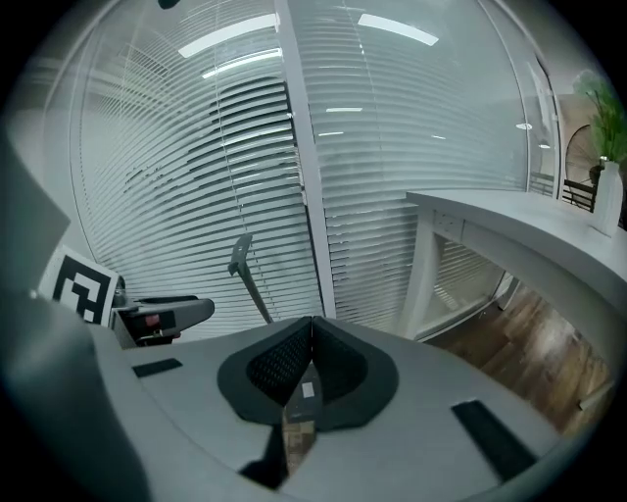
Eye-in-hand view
(1) The surface at column 266, row 159 or the surface at column 270, row 228, farther from camera?
Solution: My answer is the surface at column 270, row 228.
(2) Is the surface at column 438, row 231 farther from the camera than the surface at column 274, row 294, or is it the other way around?
Solution: The more distant is the surface at column 274, row 294.
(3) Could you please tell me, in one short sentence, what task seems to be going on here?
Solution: The gripper seems to be moving around an office-like room, though the exact task isn't clear from this one photo.
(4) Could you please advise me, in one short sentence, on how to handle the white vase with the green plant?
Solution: Hold the vase steadily around its body and keep it upright, taking care not to crush the leaves.
(5) what is distance of the surface at column 201, row 312 to the camera
Use inches.
Solution: Looks like 5.8 in.
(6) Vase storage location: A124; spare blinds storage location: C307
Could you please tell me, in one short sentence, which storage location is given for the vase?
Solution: The vase's storage location is A124.
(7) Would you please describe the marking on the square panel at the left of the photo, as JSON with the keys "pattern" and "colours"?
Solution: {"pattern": "blocky square marker, like a fiducial tag", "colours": ["black", "white"]}
(8) How far is the handle seen at column 249, row 278 from where the picture was taken? Use inches.
Solution: The depth is 7.8 in.
